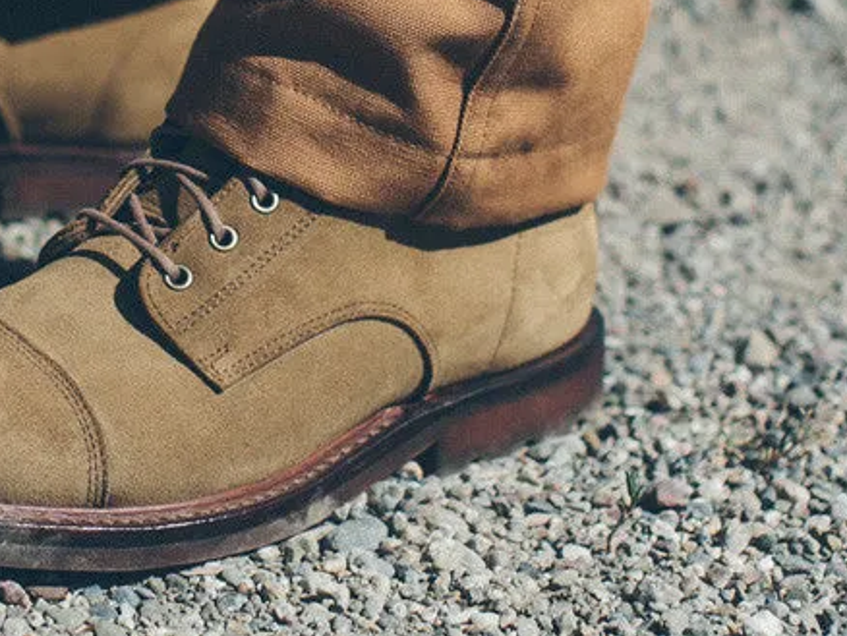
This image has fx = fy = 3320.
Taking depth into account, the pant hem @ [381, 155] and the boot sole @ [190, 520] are 5 inches apart.
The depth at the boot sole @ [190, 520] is 43 inches.
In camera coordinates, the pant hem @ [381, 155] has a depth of 42 inches.
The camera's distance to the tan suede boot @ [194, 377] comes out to 42 inches.
